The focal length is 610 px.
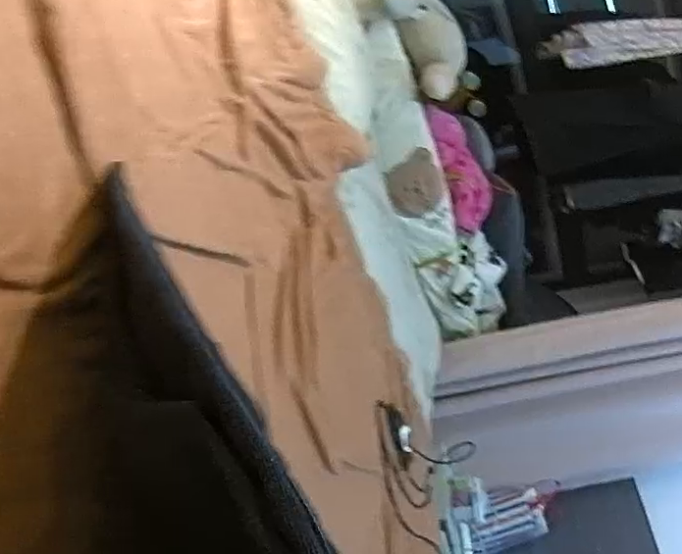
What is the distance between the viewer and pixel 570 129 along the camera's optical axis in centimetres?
193.5

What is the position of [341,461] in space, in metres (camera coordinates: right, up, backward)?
(0.002, -0.216, -0.684)

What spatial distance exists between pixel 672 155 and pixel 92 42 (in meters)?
2.055

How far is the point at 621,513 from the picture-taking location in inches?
76.71

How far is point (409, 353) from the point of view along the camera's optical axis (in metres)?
1.352

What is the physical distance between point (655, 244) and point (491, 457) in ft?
3.478

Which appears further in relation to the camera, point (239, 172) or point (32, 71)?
point (239, 172)

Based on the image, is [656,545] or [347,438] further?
[656,545]

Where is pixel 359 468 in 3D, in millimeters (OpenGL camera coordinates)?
(25, -242, -739)

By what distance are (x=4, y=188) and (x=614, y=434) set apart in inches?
81.95

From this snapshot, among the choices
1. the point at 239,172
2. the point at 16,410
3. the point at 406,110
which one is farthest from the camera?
the point at 406,110

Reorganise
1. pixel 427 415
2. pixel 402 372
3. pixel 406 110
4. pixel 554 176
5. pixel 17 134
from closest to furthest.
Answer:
pixel 17 134, pixel 402 372, pixel 427 415, pixel 406 110, pixel 554 176

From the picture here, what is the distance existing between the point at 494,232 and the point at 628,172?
0.564 meters

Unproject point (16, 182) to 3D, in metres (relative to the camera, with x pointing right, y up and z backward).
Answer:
(-0.159, 0.057, -0.272)

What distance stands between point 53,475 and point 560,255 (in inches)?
108.39

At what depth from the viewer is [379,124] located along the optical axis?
170.1 cm

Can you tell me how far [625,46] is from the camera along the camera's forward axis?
5.740 ft

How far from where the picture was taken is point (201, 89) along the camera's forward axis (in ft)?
1.913

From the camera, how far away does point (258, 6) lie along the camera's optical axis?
32.07 inches

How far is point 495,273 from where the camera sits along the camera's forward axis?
1982 millimetres

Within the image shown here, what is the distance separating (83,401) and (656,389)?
199.5 cm

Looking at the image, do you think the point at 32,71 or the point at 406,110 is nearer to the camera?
the point at 32,71

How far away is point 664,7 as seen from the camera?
2.203 meters
